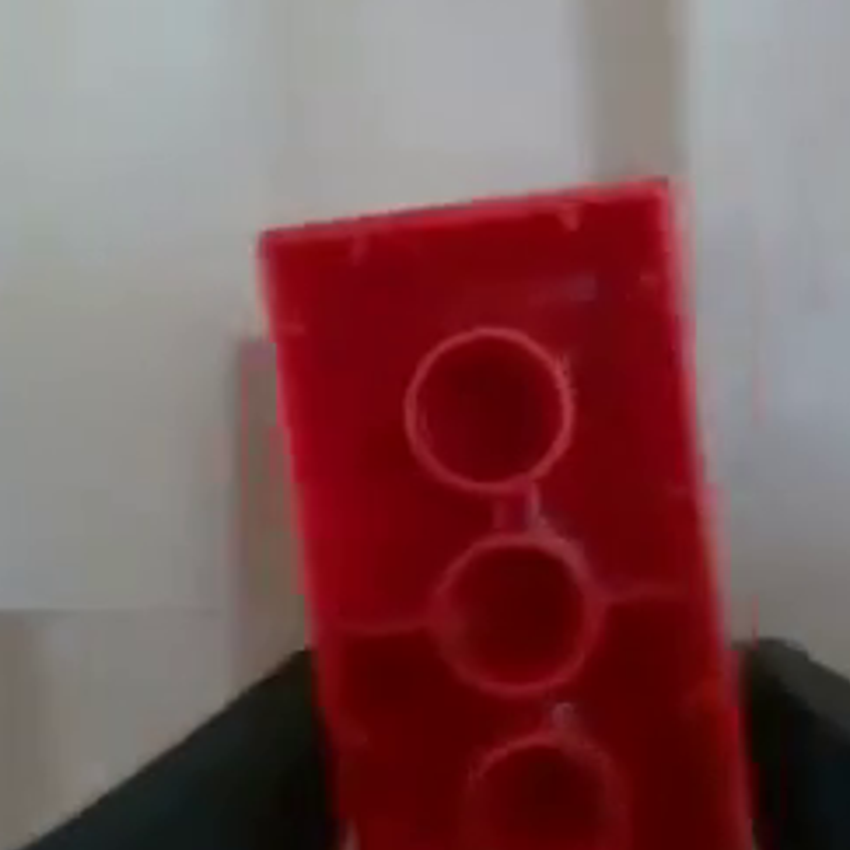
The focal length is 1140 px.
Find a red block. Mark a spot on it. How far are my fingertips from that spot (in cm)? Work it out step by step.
Where the fingertips would meet: pixel (542, 698), depth ~ 10.9 cm
Red block: pixel (480, 362), depth ~ 8.4 cm
Forward = object depth - fingertip depth = 8.4 - 10.9 = -2.5 cm
Right of the fingertips ~ -0.7 cm
Down from the fingertips ~ -2.9 cm
Distance = sqrt(forward**2 + right**2 + down**2) = sqrt((-2.5)**2 + (-0.7)**2 + (-2.9)**2) = 3.9 cm
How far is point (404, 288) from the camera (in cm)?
8.4
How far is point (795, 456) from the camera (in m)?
0.109
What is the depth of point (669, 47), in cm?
10.7
